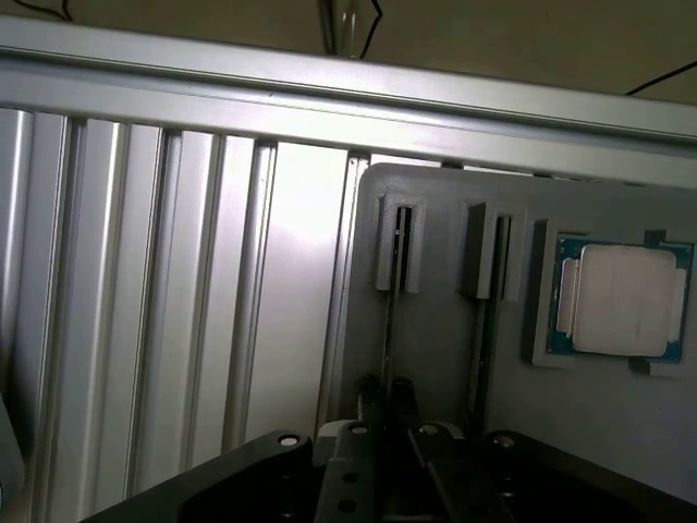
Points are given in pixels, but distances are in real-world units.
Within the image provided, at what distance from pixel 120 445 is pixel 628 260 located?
0.735 ft

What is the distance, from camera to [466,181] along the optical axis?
178mm

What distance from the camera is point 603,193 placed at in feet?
0.586

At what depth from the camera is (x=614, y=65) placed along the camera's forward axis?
980 mm

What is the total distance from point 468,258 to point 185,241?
0.389 feet

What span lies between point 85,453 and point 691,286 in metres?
0.261

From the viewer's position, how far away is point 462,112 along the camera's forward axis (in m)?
0.182

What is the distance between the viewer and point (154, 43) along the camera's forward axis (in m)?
0.176

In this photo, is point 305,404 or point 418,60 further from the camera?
point 418,60

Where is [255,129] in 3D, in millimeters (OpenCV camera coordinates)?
(-38, -57, 178)

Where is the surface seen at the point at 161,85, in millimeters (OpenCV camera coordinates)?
(-80, -78, 182)

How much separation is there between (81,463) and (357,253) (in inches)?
5.91

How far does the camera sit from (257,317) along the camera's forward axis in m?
0.185

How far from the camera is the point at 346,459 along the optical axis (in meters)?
0.094

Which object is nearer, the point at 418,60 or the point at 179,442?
the point at 179,442

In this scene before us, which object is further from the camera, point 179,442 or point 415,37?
point 415,37

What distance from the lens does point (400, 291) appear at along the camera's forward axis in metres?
0.175

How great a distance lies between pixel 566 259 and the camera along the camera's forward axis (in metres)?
0.170

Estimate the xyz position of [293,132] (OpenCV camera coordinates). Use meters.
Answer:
(-0.023, -0.056, 0.179)

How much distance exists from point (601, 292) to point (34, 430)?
24.1 cm

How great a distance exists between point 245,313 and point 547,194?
137mm
